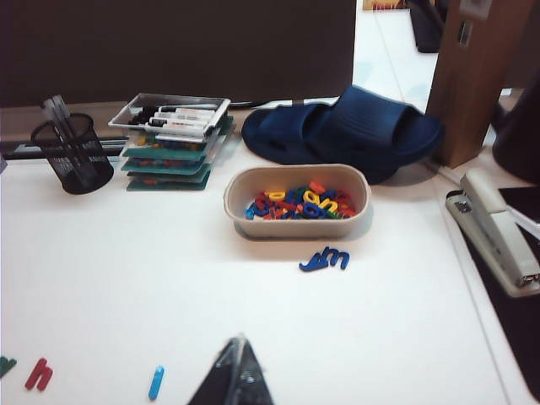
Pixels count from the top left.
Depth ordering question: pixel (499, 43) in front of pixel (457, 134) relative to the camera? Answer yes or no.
Yes.
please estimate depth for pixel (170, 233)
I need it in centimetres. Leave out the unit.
54.3
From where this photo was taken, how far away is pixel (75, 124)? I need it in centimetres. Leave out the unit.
62.2
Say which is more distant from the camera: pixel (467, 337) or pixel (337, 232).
pixel (337, 232)
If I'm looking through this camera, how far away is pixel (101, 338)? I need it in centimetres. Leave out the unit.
43.1
